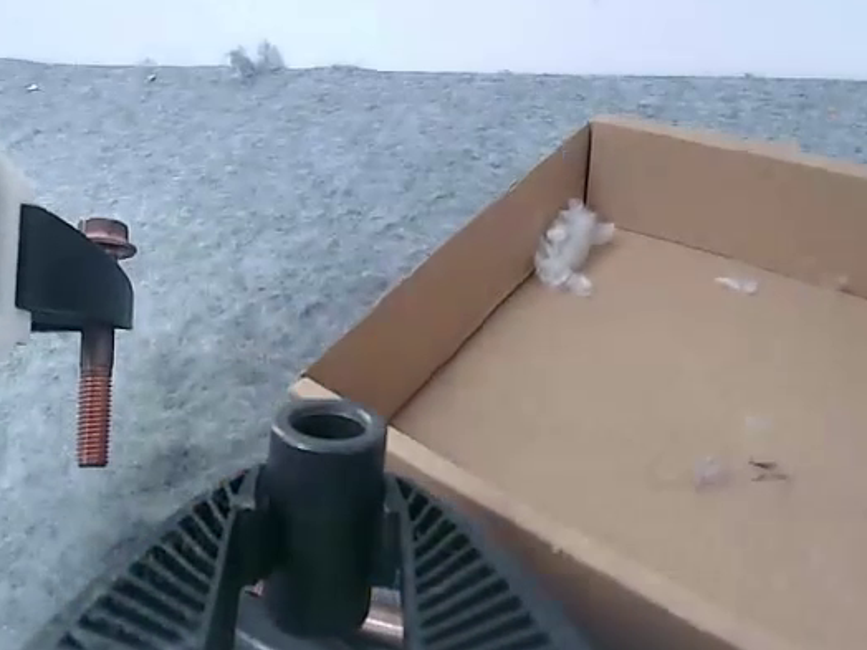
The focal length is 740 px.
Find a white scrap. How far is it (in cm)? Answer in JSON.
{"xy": [576, 229], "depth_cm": 25.8}
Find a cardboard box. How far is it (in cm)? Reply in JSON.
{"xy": [566, 414], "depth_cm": 21.4}
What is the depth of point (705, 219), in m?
0.250
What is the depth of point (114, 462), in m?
0.235
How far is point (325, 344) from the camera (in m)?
0.266
